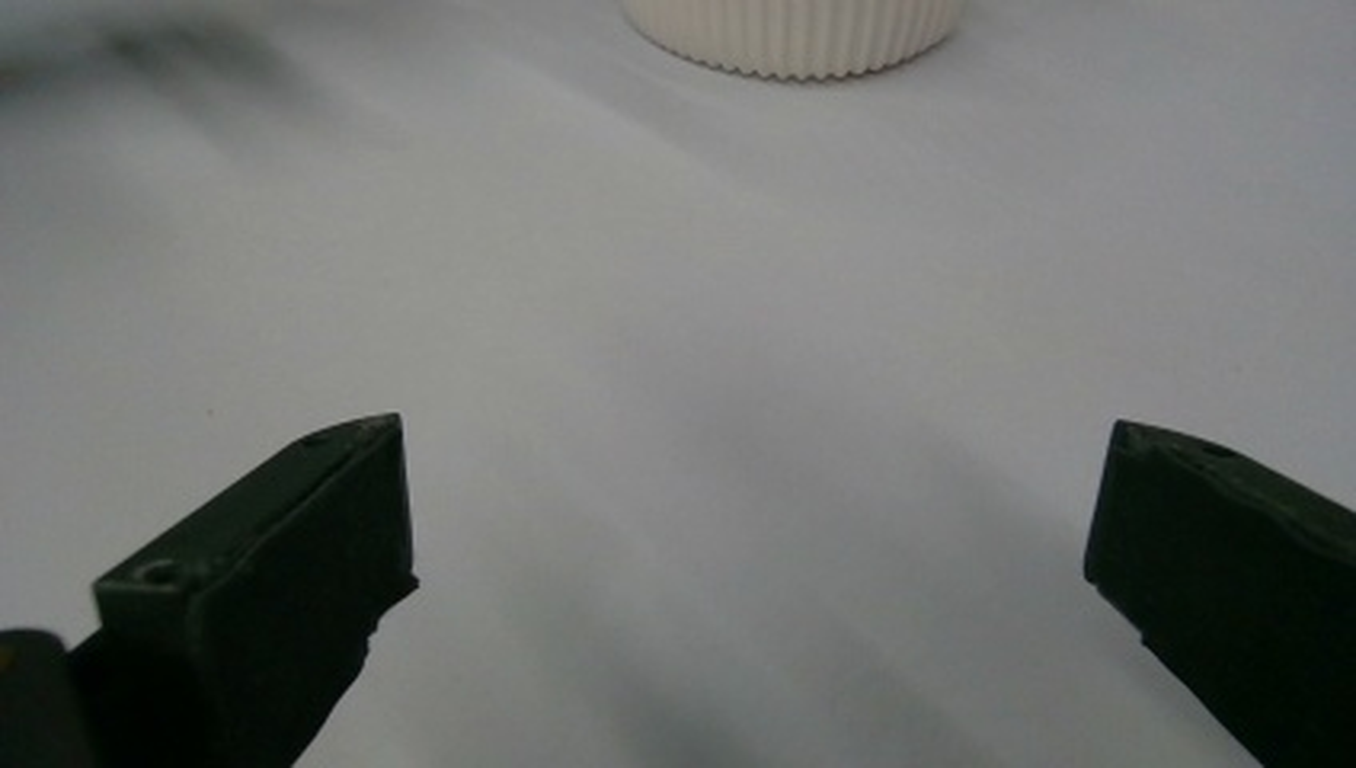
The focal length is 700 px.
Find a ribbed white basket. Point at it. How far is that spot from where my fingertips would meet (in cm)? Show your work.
Where the fingertips would meet: at (731, 424), depth ~ 11.2 cm
Ribbed white basket: at (775, 40), depth ~ 24.6 cm
Ahead = object depth - fingertip depth = 24.6 - 11.2 = 13.4 cm
Right of the fingertips ~ 2.6 cm
Down from the fingertips ~ -12.8 cm
Distance = sqrt(ahead**2 + right**2 + down**2) = sqrt(13.4**2 + 2.6**2 + (-12.8)**2) = 18.7 cm
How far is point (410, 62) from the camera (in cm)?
29.2
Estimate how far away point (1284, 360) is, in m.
0.16
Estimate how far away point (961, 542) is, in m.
0.14
